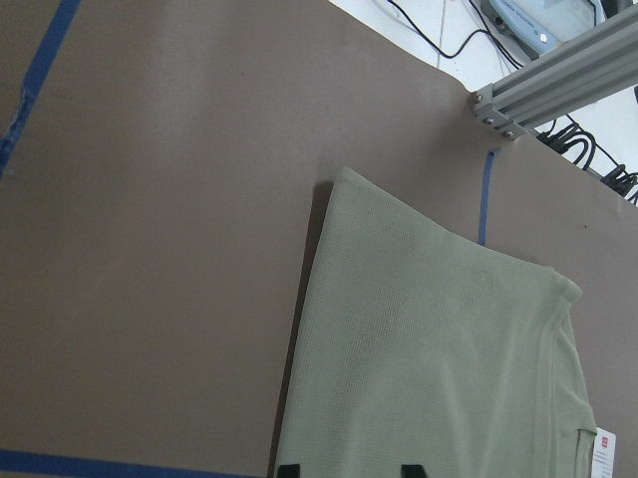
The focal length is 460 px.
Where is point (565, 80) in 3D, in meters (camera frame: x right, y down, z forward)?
(0.224, -0.147, 0.420)

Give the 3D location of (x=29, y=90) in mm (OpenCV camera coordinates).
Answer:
(-173, -91, 276)

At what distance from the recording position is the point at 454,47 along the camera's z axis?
26.82 inches

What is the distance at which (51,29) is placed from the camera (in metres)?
0.289

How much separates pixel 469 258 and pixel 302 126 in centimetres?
20.7

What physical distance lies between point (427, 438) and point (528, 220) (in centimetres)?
27.1

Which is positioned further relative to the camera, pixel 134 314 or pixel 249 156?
pixel 249 156

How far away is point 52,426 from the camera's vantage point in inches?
9.82

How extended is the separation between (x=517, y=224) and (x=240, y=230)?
1.058 feet

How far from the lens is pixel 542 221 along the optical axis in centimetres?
53.0

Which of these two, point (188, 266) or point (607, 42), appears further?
point (607, 42)

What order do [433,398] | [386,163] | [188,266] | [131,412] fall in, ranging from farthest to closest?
[386,163] → [433,398] → [188,266] → [131,412]

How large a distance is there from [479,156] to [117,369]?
0.398 meters

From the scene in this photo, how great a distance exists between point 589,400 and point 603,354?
6.5 centimetres

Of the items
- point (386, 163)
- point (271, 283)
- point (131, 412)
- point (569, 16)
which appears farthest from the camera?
point (569, 16)

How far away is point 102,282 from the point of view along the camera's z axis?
0.277m

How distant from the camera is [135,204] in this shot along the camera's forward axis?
29.6 cm

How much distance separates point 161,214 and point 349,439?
0.688 feet

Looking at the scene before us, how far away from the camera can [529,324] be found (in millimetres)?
479

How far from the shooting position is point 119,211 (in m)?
0.290

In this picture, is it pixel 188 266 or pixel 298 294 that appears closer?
pixel 188 266

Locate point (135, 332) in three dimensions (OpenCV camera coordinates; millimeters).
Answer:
(-112, 55, 281)

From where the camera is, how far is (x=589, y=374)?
1.699ft
